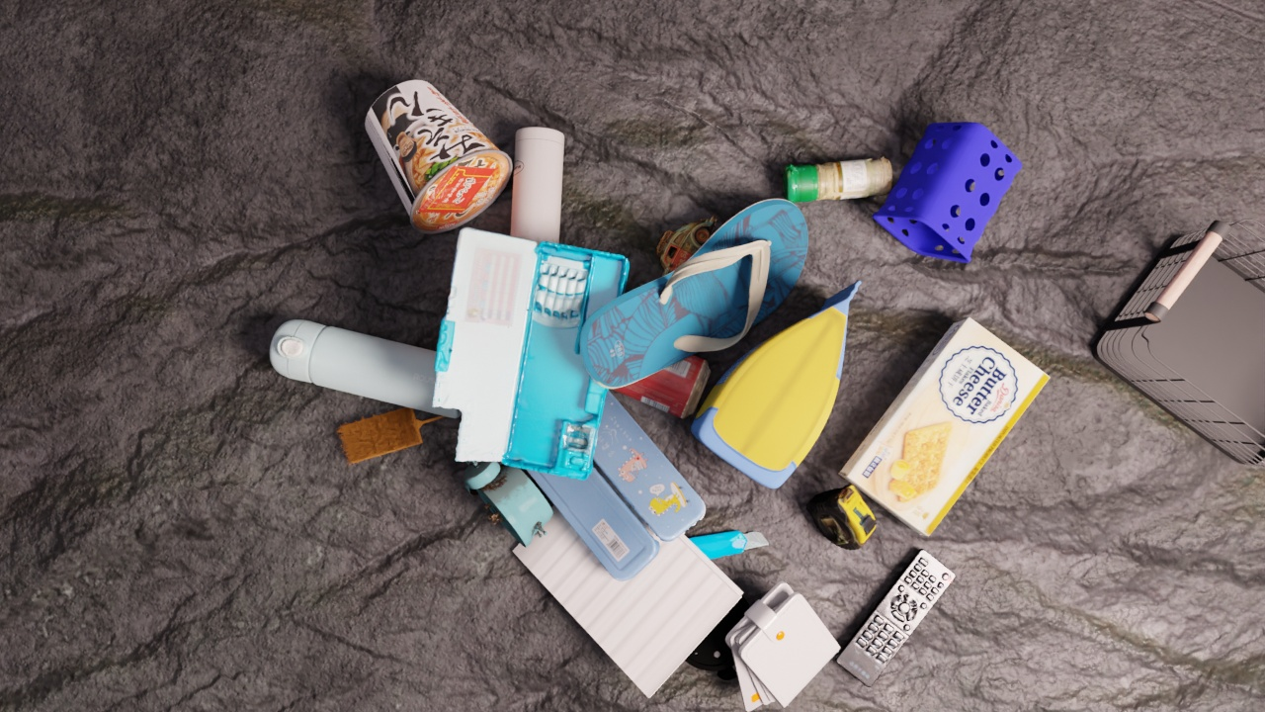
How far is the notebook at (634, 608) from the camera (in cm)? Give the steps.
Edges: (559, 512), (691, 653)
Real size ≈ 20.3 cm
Apparent size = sqrt((691 - 559)^2 + (653 - 512)^2) = 193 px
Focal length ≈ 910 px
Distance from the camera = focal length * real size / apparent size = 910 * 20.3 / 193 = 95.7 cm
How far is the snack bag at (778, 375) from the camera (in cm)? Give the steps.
Edges: (859, 282), (728, 463)
Real size ≈ 22.2 cm
Apparent size = sqrt((859 - 728)^2 + (463 - 282)^2) = 223 px
Distance from the camera = focal length * real size / apparent size = 910 * 22.2 / 223 = 90.6 cm
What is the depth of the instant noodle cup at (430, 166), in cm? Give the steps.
Edges: (373, 102), (482, 211)
Real size ≈ 16.3 cm
Apparent size = sqrt((482 - 373)^2 + (211 - 102)^2) = 154 px
Distance from the camera = focal length * real size / apparent size = 910 * 16.3 / 154 = 96.3 cm
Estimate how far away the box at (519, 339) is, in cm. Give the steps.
Edges: (547, 241), (508, 466)
Real size ≈ 22.5 cm
Apparent size = sqrt((547 - 508)^2 + (466 - 241)^2) = 228 px
Distance from the camera = focal length * real size / apparent size = 910 * 22.5 / 228 = 89.8 cm
